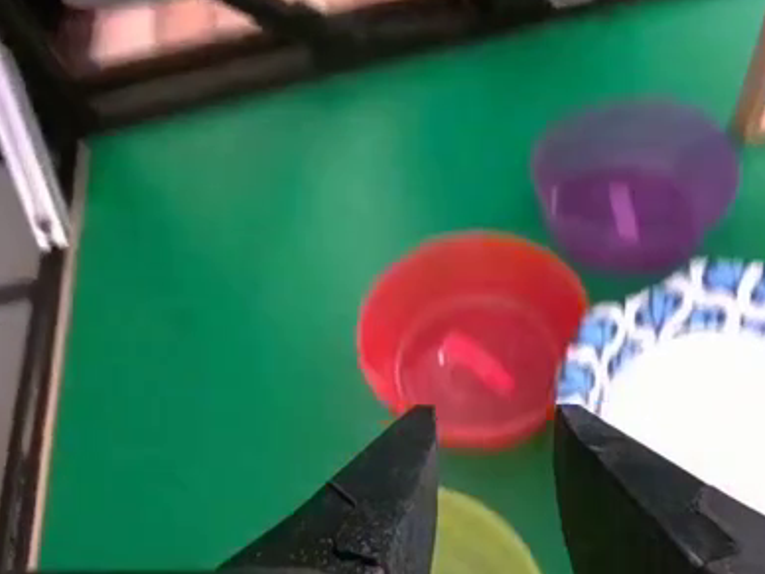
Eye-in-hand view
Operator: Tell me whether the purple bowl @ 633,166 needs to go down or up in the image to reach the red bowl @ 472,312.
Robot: Down
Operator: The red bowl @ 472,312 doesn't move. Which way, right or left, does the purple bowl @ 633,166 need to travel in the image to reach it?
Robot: Left
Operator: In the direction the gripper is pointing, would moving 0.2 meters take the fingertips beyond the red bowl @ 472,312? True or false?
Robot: False
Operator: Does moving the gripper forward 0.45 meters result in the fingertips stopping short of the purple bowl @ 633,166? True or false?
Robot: False
